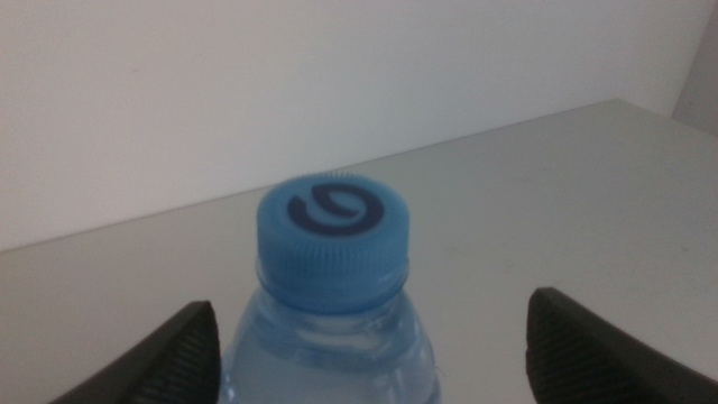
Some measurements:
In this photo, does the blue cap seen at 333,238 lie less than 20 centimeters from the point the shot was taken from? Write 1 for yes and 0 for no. 0
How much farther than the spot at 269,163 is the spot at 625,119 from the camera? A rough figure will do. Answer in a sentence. Depth difference is 19 centimeters.
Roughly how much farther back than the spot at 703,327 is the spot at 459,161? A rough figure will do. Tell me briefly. 17 centimeters behind.
